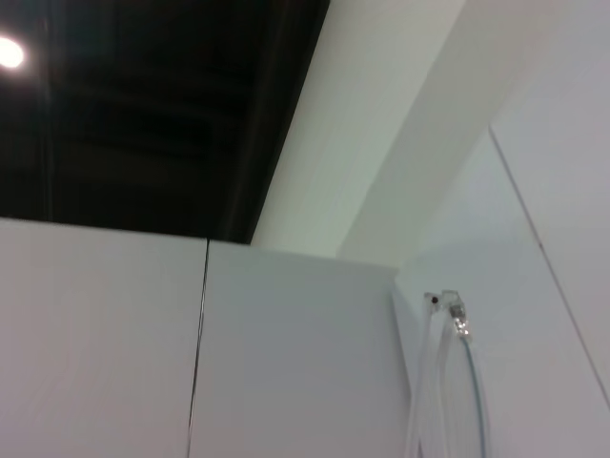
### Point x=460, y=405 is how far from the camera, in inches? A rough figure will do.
31 inches

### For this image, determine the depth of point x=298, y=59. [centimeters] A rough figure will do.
290 centimeters

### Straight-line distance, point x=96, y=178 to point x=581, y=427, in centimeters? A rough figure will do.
348 centimeters

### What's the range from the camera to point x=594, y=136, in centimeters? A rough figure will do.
64 centimeters

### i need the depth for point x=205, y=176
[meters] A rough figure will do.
3.76 meters

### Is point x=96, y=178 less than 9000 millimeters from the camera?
yes

